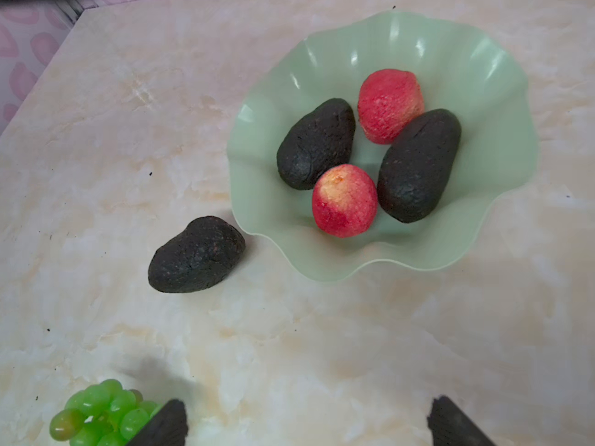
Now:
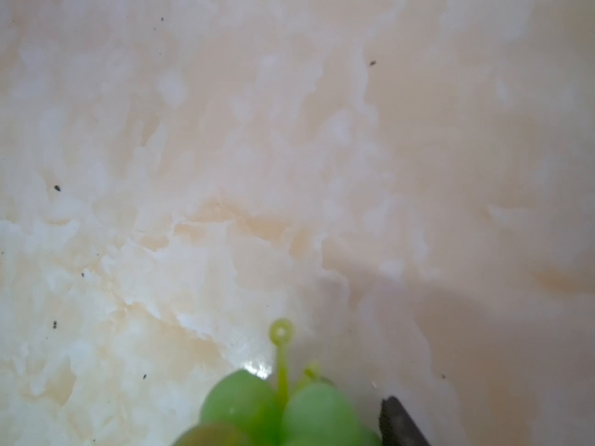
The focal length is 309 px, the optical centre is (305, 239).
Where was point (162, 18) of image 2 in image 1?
[105, 252]
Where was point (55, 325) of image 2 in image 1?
[37, 398]
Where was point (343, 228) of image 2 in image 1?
[164, 326]
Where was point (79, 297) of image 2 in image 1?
[51, 380]
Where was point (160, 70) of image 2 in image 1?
[102, 272]
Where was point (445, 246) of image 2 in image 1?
[195, 327]
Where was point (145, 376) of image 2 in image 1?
hidden
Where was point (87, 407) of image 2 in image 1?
[48, 436]
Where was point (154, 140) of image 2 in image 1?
[96, 302]
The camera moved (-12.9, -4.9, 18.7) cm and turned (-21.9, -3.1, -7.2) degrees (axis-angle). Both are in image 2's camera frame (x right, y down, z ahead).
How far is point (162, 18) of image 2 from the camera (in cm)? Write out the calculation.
Match in image 1: (105, 252)
Lens distortion: small, but non-square pixels can throw off triangulation
Depth ≈ 13.8 cm
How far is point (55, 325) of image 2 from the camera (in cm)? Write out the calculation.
Match in image 1: (37, 398)
Lens distortion: small, but non-square pixels can throw off triangulation
Depth ≈ 14.3 cm
